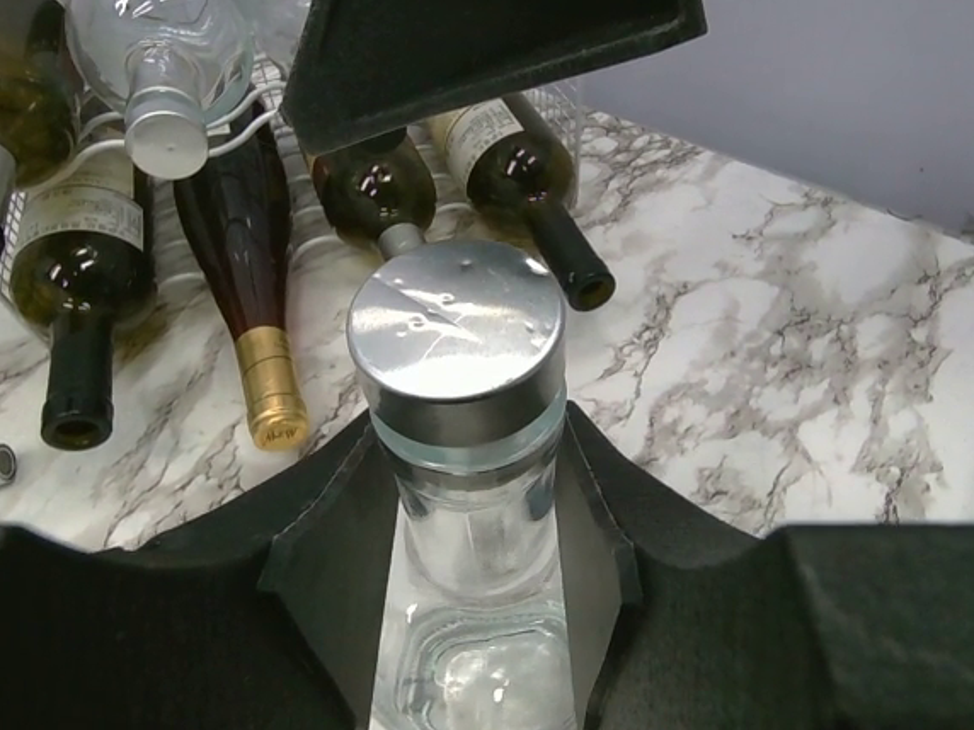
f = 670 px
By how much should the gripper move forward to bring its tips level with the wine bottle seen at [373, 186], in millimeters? 257 mm from the fingertips.
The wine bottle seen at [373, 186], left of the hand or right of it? Confirmed: left.
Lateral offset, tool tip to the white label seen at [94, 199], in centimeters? Maybe 23.6 cm left.
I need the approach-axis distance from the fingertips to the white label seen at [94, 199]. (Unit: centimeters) Roughly 22.9 cm.
